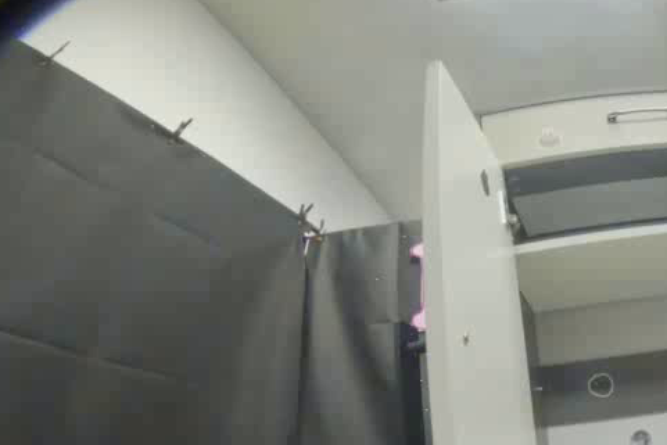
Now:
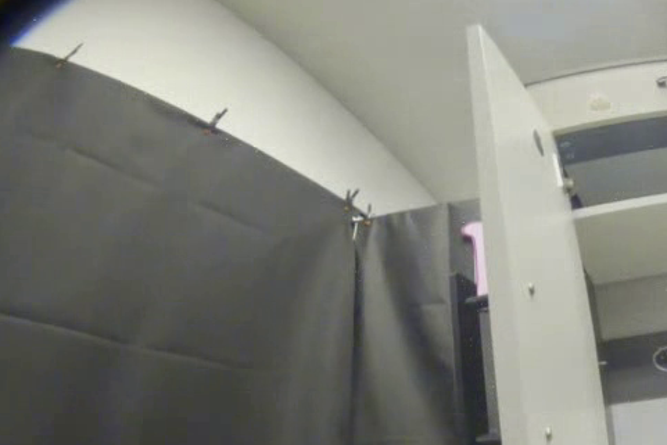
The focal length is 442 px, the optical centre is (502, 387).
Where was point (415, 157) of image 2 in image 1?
[371, 171]
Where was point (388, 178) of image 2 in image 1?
[344, 193]
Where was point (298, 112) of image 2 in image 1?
[261, 122]
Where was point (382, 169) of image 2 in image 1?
[337, 184]
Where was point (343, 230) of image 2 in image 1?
[295, 246]
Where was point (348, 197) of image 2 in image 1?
[302, 212]
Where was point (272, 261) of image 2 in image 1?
[226, 275]
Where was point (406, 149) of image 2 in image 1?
[363, 161]
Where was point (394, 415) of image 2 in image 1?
[339, 431]
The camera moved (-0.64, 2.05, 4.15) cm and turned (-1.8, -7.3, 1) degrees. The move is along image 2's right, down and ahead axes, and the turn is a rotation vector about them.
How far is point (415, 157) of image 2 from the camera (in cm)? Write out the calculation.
In image 1: (371, 171)
Lens distortion: too large to triangulate
Depth ≈ 260.7 cm
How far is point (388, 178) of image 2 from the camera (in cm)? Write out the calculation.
In image 1: (344, 193)
Lens distortion: too large to triangulate
Depth ≈ 233.2 cm
